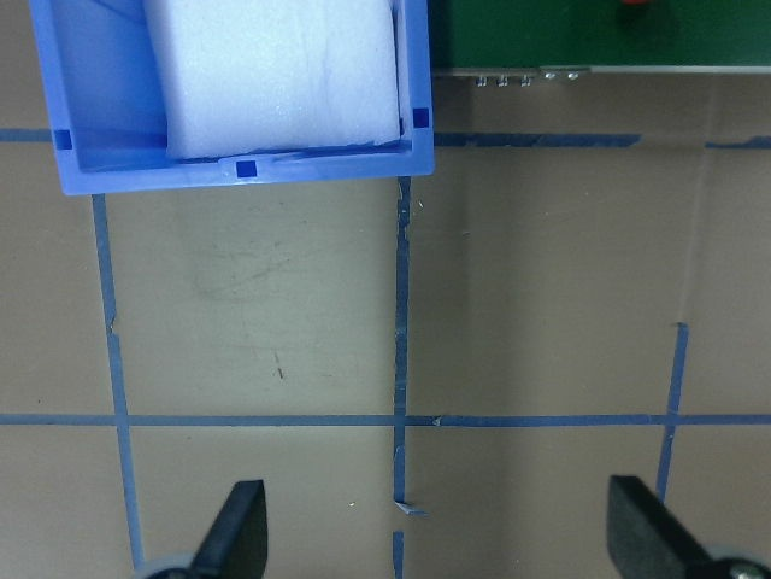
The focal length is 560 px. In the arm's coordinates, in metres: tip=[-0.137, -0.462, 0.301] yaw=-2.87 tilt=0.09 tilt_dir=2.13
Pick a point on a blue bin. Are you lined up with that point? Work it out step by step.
Blue bin: at (98, 59)
Where the gripper would land: (397, 289)
Offset right in the image ≈ -0.175 m
Offset up in the image ≈ 0.161 m
Image right, in the arm's axes = (cos(yaw), sin(yaw)) = (cos(-2.87), sin(-2.87)) = (-0.963, -0.268)
Image up, in the arm's axes = (-sin(yaw), cos(yaw)) = (0.268, -0.963)
Move = offset right × image right + offset up × image up = -0.175 × (-0.963, -0.268) + 0.161 × (0.268, -0.963) = (0.212, -0.108) m
Target = tip + move = (-0.137, -0.462) + (0.212, -0.108) = (0.075, -0.570) m
Length of the move = √(0.212² + (-0.108)²) = 0.238 m
Lined up (within 0.02 m)? 0.238 ≥ 0.02, so no
